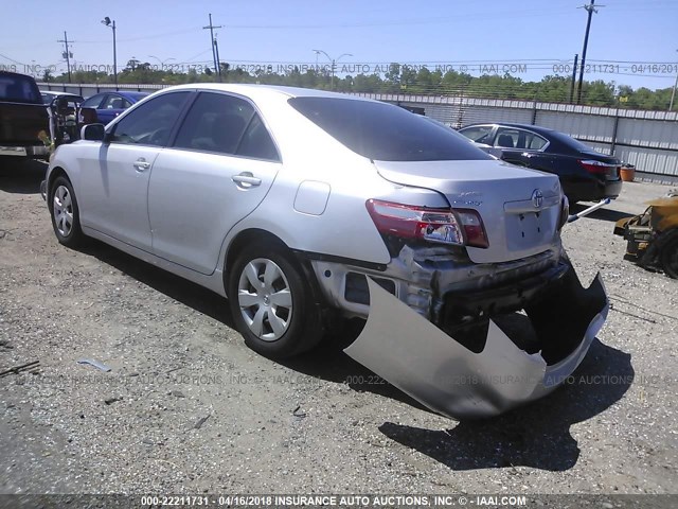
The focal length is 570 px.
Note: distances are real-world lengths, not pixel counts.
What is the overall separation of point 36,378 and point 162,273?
6.70 feet

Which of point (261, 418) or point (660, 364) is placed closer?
point (261, 418)

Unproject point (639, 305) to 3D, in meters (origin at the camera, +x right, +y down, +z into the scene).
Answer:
(2.72, 0.47, 5.18)

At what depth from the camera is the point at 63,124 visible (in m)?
11.8

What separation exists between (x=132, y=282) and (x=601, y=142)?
20.7m

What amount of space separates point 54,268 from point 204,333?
206 cm

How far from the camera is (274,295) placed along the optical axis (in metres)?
3.44

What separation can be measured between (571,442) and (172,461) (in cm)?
199

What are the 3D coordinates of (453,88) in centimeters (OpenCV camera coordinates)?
(691, -997, 3434)

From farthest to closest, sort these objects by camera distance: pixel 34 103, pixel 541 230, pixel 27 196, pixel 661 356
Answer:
pixel 34 103, pixel 27 196, pixel 661 356, pixel 541 230

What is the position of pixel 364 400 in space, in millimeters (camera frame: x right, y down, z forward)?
(149, 834, 3270)

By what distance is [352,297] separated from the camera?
3.12 metres

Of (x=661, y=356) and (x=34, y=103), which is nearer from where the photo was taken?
(x=661, y=356)

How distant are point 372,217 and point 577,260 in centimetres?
457

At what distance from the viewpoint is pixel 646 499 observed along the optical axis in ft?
8.30

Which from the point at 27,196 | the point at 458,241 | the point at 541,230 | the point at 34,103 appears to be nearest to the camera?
the point at 458,241

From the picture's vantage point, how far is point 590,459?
2.81m

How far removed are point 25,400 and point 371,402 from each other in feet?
6.13

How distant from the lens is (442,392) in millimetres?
2816

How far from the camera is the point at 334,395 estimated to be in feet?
10.8

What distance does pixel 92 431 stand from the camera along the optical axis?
2.81 metres

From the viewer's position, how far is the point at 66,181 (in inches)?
217
